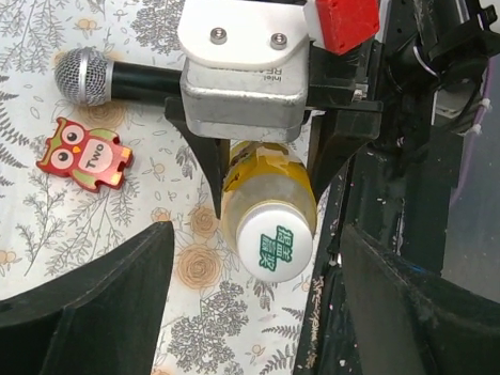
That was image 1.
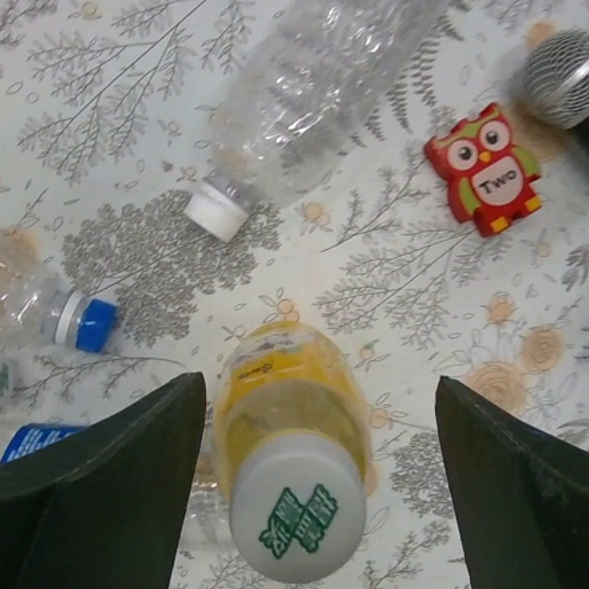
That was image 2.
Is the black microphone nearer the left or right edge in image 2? Right.
